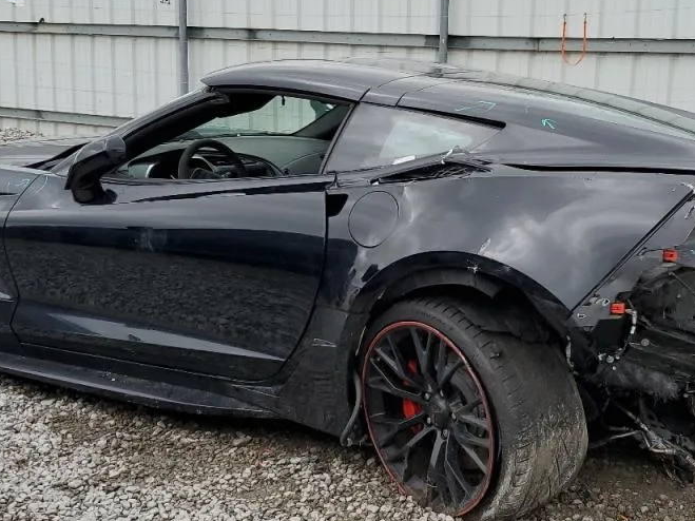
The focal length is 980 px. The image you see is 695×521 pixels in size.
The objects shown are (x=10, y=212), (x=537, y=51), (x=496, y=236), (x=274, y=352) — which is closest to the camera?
(x=496, y=236)

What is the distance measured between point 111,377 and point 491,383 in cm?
164

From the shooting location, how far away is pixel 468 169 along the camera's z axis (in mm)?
2996

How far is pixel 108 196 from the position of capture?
12.5 ft

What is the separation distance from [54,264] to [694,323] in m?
2.40

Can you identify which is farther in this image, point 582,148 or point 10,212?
point 10,212

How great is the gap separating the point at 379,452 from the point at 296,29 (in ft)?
25.5

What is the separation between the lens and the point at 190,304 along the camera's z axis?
3547 mm

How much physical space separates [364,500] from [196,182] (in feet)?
4.19

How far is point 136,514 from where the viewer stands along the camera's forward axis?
3.23 meters

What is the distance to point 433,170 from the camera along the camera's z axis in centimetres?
305

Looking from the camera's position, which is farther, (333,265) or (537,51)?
(537,51)

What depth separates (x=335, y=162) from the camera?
3.29m

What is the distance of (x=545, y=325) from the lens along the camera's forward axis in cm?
287

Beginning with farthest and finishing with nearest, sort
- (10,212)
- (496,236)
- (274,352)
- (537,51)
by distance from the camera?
(537,51)
(10,212)
(274,352)
(496,236)

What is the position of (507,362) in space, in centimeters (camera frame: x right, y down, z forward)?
(47, 30, 283)

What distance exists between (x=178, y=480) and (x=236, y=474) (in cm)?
19

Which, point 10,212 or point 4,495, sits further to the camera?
point 10,212

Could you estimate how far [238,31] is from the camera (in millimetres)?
10724

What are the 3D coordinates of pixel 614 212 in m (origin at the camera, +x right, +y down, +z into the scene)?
(0.76, -0.14, 2.71)

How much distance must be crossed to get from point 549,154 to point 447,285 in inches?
20.0

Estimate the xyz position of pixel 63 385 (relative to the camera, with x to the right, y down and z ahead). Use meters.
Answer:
(-1.09, 0.48, 3.95)

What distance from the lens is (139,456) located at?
143 inches
